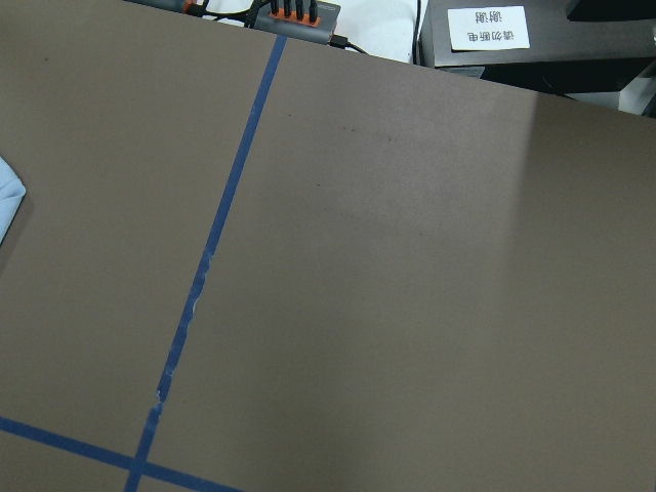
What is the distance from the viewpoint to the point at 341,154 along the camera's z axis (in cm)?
43.2

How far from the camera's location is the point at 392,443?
379mm

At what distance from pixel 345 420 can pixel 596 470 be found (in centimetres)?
20.0

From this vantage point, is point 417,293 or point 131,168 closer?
point 417,293

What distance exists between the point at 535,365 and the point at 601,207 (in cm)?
15.2

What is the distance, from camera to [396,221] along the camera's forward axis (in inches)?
16.44

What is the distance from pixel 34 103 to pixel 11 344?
22.6 centimetres

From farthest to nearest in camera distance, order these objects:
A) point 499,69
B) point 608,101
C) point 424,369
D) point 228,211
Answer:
point 608,101 → point 499,69 → point 228,211 → point 424,369

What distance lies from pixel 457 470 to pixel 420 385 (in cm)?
7.0

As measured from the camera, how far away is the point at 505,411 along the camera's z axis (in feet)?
1.25

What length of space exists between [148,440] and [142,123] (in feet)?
0.92

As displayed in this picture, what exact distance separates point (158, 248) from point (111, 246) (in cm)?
4.2

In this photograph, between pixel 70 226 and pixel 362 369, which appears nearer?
pixel 362 369

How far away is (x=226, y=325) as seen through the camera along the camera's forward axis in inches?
15.81

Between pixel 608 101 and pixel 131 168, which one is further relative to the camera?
pixel 608 101

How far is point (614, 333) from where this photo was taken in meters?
0.39

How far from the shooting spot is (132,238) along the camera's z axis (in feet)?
1.38

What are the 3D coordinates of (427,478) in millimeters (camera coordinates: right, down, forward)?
(78, 184, 373)

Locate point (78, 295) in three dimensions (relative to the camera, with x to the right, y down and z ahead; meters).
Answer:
(-0.217, 0.044, 0.410)

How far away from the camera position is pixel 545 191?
421mm

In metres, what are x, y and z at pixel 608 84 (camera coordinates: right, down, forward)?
(0.312, -0.179, 0.528)

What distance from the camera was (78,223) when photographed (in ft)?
1.39

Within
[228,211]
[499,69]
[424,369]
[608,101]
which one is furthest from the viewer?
[608,101]
